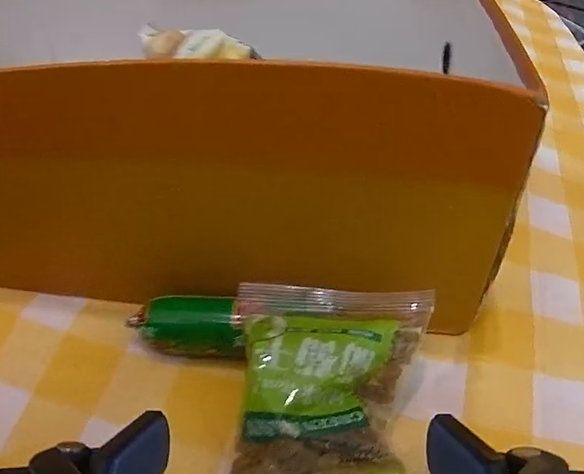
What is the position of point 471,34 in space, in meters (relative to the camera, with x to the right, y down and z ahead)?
(0.091, -0.106, 0.260)

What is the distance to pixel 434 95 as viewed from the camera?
0.153m

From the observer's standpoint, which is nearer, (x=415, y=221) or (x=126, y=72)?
(x=126, y=72)

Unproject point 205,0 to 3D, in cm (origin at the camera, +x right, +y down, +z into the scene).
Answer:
(-5.8, -16.1, 34.5)

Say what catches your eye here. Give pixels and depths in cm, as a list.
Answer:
- green packet (320, 407): 16.6 cm

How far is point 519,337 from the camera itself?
0.721ft

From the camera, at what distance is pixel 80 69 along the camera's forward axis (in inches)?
6.24

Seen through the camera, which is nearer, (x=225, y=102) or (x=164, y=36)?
(x=225, y=102)

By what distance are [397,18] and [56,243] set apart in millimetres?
253

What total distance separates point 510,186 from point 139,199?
12.8 centimetres

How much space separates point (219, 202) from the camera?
0.189 m

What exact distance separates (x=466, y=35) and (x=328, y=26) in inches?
4.29

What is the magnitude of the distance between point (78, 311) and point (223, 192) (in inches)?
3.83

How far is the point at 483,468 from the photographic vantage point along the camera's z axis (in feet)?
0.307

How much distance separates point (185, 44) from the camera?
0.284 meters

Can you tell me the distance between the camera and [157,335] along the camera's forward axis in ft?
0.676

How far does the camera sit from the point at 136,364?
212 mm

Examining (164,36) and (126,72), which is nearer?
(126,72)
